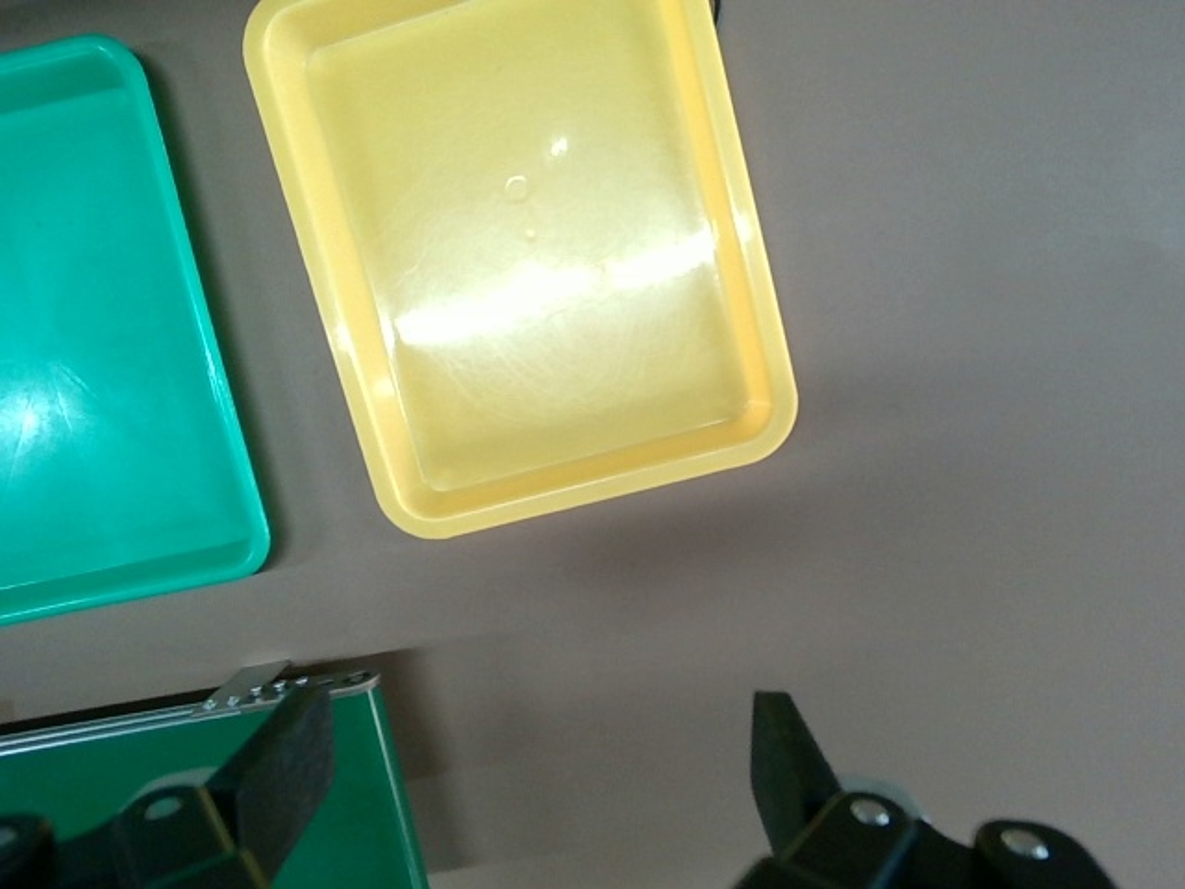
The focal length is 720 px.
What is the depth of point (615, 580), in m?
0.48
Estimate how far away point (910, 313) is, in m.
0.45
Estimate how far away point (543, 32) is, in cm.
42.8
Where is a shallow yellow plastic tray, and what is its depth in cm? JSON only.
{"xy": [515, 180], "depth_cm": 44.1}
